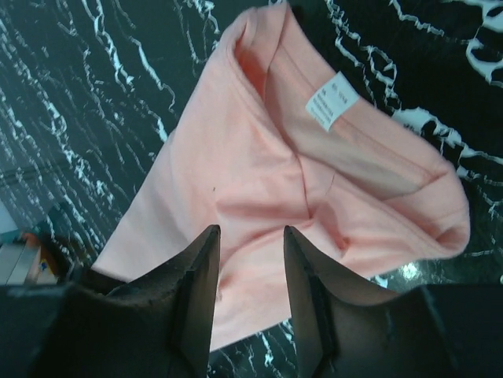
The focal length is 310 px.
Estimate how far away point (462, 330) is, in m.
0.03
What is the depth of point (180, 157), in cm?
26.8
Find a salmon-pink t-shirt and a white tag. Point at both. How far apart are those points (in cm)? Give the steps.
Salmon-pink t-shirt: at (248, 164), depth: about 25.2 cm
White tag: at (335, 96), depth: about 19.8 cm
Offset across the image: about 6.9 cm
Depth offset = 25.2 - 19.8 = 5.4 cm
Distance = sqrt(offset across the image^2 + depth offset^2) = sqrt(6.9^2 + 5.4^2) = 8.8 cm
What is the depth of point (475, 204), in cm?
18.3
